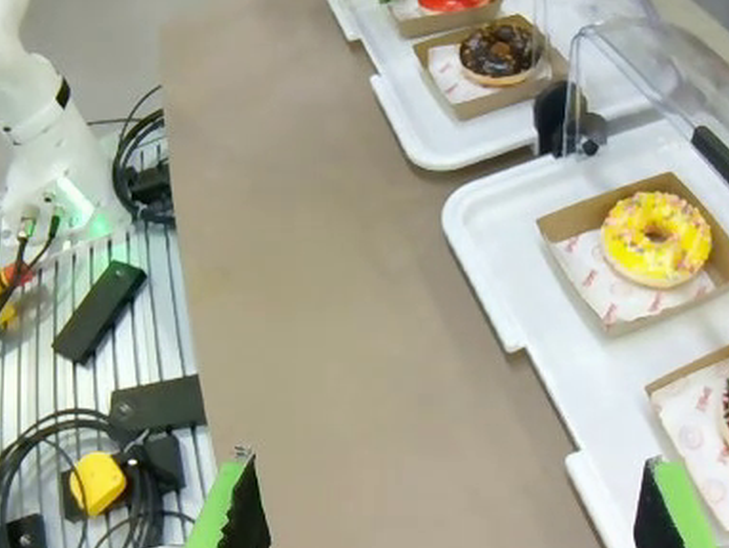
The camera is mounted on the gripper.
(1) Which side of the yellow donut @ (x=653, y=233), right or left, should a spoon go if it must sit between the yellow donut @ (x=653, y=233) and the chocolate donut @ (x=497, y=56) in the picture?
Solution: left
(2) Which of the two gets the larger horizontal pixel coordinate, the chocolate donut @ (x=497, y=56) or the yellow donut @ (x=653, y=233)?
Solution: the yellow donut
